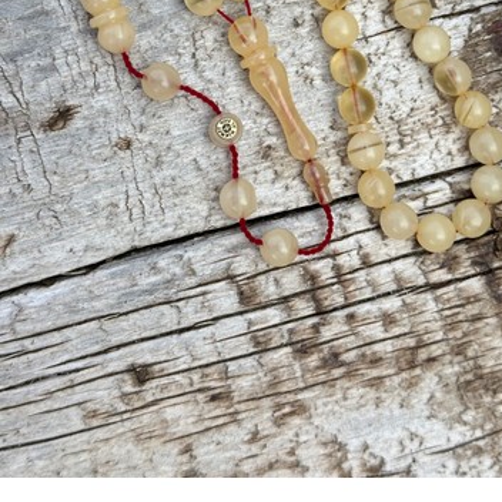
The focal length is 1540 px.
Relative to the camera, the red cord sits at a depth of 39.8 centimeters.
